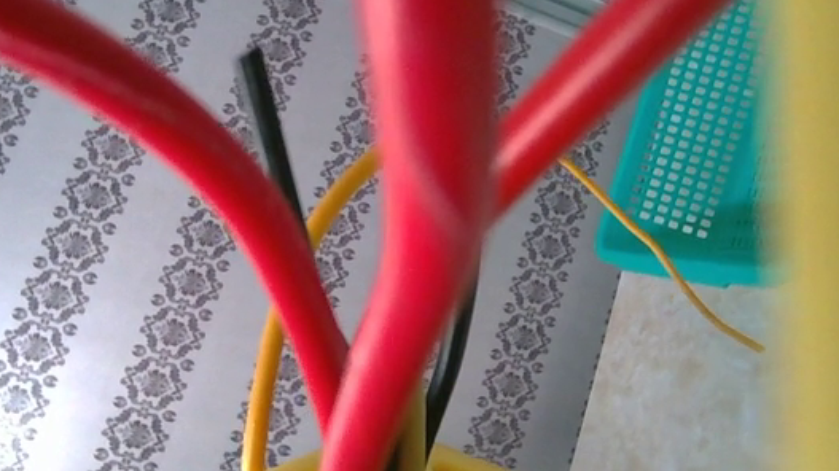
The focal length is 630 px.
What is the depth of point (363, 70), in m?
0.783
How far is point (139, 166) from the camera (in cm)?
72.4
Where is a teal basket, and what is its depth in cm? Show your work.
Pixel: (693, 164)
Endpoints: (629, 137), (761, 141)
Size in the image = √((761 - 629)² + (141 - 137)²) = 132 px
Actual size ≈ 11.5 cm
Distance = focal length · actual size / size in the image = 630 · 11.5 / 132 = 54.9 cm
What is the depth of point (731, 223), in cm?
55.4
